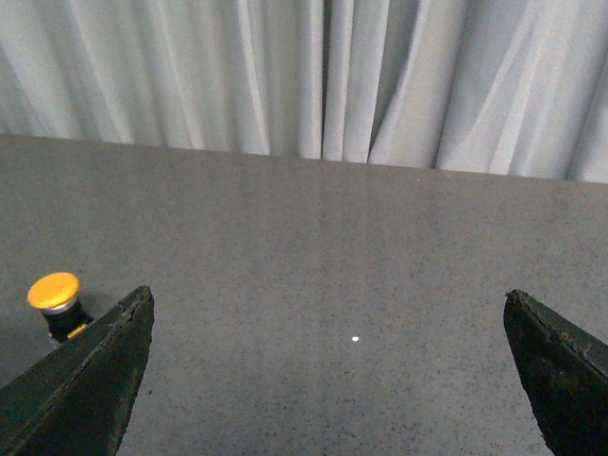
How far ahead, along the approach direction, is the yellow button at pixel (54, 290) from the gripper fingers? About 7.0 inches.
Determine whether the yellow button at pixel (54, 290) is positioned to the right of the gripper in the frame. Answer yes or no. No.
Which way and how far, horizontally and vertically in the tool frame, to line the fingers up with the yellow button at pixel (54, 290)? Left by 7.8 inches, down by 6.1 inches.
